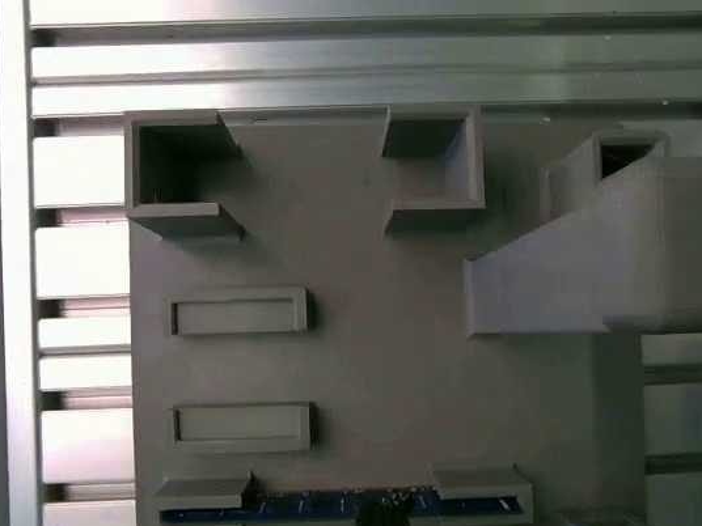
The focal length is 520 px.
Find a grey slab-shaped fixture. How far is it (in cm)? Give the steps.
Location: (431, 147)
Opposite edges: (430, 108), (435, 230)
Apparent span = sqrt((435 - 430)^2 + (230 - 108)^2) = 122 px
Real span: about 4.6 cm
Distance = focal length * real span / apparent span = 520 * 4.6 / 122 = 19.6 cm
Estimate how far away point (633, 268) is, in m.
0.085
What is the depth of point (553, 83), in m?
0.231
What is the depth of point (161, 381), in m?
0.217
